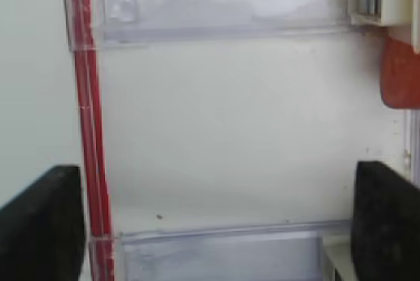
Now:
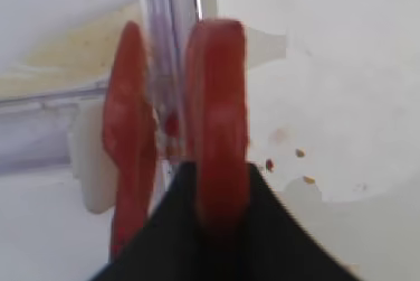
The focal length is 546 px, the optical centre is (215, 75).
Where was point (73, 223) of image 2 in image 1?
[319, 88]
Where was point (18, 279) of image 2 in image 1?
[262, 137]
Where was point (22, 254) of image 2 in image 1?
[270, 114]
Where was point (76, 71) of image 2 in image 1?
out of view
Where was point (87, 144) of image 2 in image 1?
out of view
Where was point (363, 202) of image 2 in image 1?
out of view
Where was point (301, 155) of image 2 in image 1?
out of view
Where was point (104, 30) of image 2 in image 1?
out of view
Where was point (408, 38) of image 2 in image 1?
out of view
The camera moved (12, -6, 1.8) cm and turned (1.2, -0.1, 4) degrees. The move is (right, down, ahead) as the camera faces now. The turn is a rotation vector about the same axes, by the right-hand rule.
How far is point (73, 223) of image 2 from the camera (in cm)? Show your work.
Same point in image 1: (319, 88)
Lens distortion: small
Without the rotation = (319, 88) rotated by (-1.2, 0.1, -4) degrees = (321, 92)
Parallax in x = 321 − 73 = 248 px
Pixels from centre = 321 − 215 = 106 px
Depth = (focal length × move right − pixels from centre × move ahead) / parallax = (546 × 12 − 106 × 1.8) / 248 = (6552 − 190.8) / 248 = 6361.2 / 248 = 25.6 cm
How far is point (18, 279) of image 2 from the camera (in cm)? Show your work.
Same point in image 1: (262, 137)
Lens distortion: small
Without the rotation = (262, 137) rotated by (-1.2, 0.1, -4) degrees = (268, 145)
Parallax in x = 268 − 18 = 250 px
Pixels from centre = 268 − 215 = 53 px
Depth = (focal length × move right − pixels from centre × move ahead) / parallax = (546 × 12 − 53 × 1.8) / 250 = (6552 − 95.4) / 250 = 6456.6 / 250 = 25.8 cm
